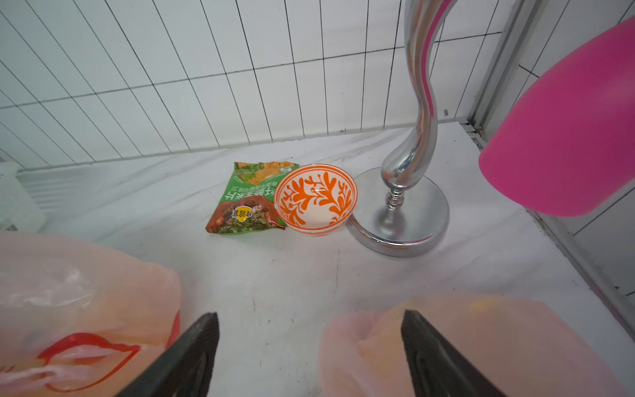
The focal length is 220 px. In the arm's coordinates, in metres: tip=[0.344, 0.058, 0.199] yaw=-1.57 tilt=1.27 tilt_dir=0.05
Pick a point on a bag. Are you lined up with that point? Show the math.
Bag: pixel (96, 346)
Spot straight below the gripper: (334, 393)
Error right in the image ≈ -0.189 m
Error up in the image ≈ 0.017 m
Image right, in the arm's axes = (cos(yaw), sin(yaw)) = (cos(-1.57), sin(-1.57)) = (0.001, -1.000)
Image up, in the arm's axes = (-sin(yaw), cos(yaw)) = (1.000, 0.001)
Move = error right × image right + error up × image up = -0.189 × (0.001, -1.000) + 0.017 × (1.000, 0.001) = (0.017, 0.189) m
New position = tip + move = (0.344, 0.058) + (0.017, 0.189) = (0.361, 0.247) m
Length of the move = √(0.017² + 0.189²) = 0.190 m
Lined up (within 0.02 m)? 0.190 ≥ 0.02, so no
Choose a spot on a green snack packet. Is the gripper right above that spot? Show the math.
Green snack packet: pixel (245, 212)
Spot straight below the gripper: (334, 393)
Error right in the image ≈ -0.118 m
Error up in the image ≈ 0.197 m
Image right, in the arm's axes = (cos(yaw), sin(yaw)) = (cos(-1.57), sin(-1.57)) = (0.001, -1.000)
Image up, in the arm's axes = (-sin(yaw), cos(yaw)) = (1.000, 0.001)
Move = error right × image right + error up × image up = -0.118 × (0.001, -1.000) + 0.197 × (1.000, 0.001) = (0.197, 0.118) m
New position = tip + move = (0.344, 0.058) + (0.197, 0.118) = (0.541, 0.176) m
Length of the move = √(0.197² + 0.118²) = 0.230 m
Lined up (within 0.02 m)? 0.230 ≥ 0.02, so no
